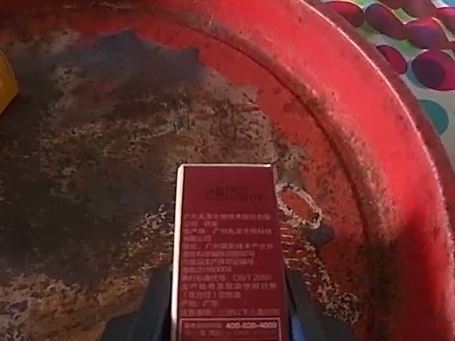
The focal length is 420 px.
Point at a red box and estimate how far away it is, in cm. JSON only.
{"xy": [230, 315], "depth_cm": 9.4}
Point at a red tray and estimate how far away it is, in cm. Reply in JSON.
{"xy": [149, 58], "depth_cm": 20.7}
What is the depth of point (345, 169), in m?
0.176
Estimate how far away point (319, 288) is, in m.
0.148
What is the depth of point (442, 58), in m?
0.217
